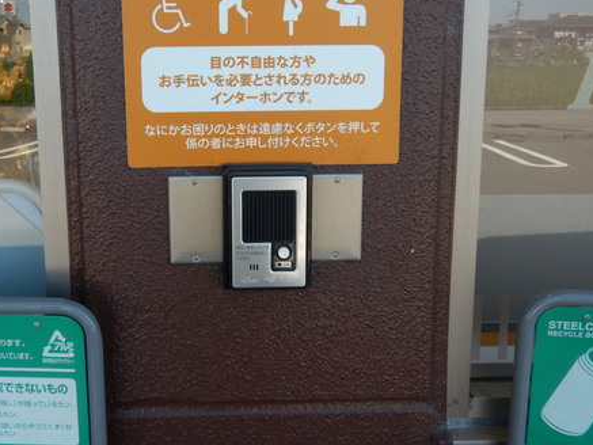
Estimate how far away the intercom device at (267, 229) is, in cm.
66.3
